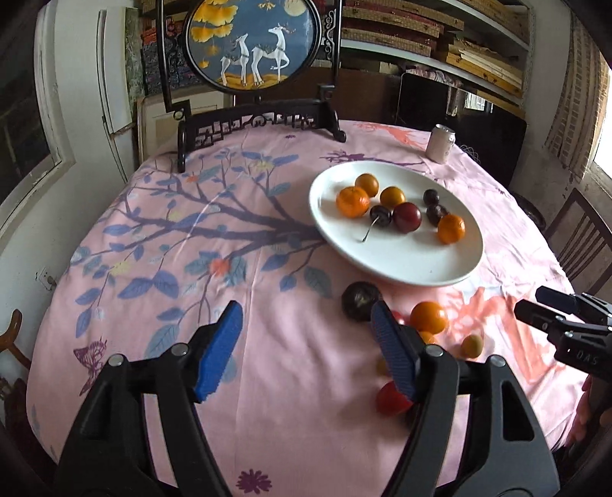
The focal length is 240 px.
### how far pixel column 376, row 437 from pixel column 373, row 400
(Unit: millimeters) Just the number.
35

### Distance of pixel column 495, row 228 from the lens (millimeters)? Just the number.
327

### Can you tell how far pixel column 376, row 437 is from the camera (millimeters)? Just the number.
134

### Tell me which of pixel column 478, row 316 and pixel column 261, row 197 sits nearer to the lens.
pixel column 478, row 316

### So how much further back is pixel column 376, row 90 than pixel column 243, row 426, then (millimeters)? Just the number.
849

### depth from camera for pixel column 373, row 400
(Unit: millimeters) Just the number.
160

